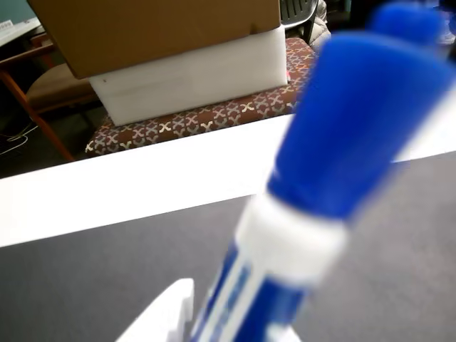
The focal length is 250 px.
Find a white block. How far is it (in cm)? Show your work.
Position in the image: (238, 68)
Edges: (103, 103), (285, 55)
Size in the image = sqrt((285 - 103)^2 + (103 - 55)^2) = 188 px
True size ≈ 39.2 cm
Depth = focal length * true size / size in the image = 250 * 39.2 / 188 = 52.1 cm
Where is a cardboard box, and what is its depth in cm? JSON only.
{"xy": [102, 35], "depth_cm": 44.1}
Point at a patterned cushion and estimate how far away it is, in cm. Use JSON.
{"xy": [274, 102], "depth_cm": 50.3}
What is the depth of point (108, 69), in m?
0.482
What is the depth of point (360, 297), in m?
0.098
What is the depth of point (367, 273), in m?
0.104
